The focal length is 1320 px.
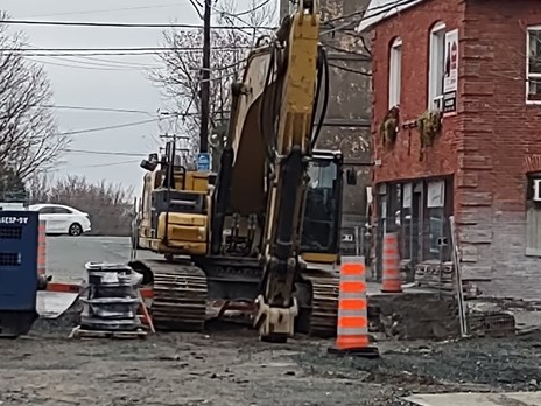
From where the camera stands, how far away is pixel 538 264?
2851 centimetres

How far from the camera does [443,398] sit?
38.4ft

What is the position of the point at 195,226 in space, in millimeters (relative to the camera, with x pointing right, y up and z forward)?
(-1125, -357, 19676)

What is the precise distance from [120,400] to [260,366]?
3.13 m

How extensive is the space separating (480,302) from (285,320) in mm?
9327

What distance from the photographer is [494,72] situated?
2828 cm

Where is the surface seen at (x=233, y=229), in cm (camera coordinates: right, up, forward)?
(-55, -39, 1971)

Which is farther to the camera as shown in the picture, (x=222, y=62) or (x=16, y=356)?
(x=222, y=62)

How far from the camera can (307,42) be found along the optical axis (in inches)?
662

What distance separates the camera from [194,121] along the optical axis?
223 feet

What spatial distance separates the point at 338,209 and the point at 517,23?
28.8ft

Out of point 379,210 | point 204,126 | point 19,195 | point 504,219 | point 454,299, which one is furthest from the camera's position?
point 19,195

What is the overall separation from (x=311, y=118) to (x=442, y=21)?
44.3ft

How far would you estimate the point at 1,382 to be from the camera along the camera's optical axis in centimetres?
1312

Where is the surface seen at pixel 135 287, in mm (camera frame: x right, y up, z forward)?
(-1841, -1156, 17991)

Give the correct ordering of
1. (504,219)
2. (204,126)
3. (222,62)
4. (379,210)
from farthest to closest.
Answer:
(222,62) → (204,126) → (379,210) → (504,219)

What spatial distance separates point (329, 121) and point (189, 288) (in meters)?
32.9

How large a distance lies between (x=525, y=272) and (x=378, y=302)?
6.46 m

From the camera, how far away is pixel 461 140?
28.3 m

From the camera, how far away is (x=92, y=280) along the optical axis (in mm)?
17899

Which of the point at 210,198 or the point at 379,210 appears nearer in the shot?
the point at 210,198

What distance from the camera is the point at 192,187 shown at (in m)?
21.6

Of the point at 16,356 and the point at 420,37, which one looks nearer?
the point at 16,356
